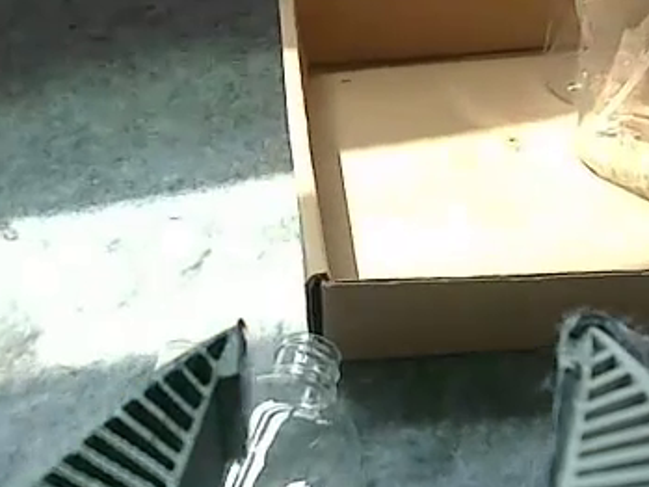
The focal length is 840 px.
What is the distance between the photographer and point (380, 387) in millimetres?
256

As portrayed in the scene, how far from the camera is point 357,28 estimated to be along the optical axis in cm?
34.2

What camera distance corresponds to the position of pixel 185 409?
0.110 m

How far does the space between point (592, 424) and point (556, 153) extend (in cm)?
22.6

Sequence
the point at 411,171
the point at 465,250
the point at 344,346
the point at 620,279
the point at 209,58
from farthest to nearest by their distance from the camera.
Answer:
1. the point at 209,58
2. the point at 411,171
3. the point at 465,250
4. the point at 344,346
5. the point at 620,279

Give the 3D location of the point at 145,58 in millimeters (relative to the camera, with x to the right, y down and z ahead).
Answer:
(-80, -83, 369)

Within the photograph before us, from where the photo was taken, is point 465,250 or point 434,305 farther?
point 465,250

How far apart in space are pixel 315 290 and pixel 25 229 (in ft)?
0.417

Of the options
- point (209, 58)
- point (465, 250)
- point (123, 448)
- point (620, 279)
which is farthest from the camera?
point (209, 58)

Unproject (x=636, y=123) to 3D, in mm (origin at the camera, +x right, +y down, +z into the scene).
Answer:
(117, -45, 324)

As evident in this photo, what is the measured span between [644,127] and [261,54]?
0.519 feet

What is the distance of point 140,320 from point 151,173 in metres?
0.070

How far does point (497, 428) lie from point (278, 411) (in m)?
0.064

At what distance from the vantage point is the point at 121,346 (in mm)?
268

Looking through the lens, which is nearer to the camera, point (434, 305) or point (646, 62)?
point (434, 305)

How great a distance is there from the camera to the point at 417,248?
11.35 inches

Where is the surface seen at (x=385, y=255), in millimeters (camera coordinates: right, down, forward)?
(21, 4, 287)

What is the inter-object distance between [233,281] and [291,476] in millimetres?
73

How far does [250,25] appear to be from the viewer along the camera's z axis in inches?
15.02

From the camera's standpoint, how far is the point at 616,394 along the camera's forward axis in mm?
109

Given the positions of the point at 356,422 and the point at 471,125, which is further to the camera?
the point at 471,125

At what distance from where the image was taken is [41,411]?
252mm

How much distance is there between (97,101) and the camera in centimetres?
34.9
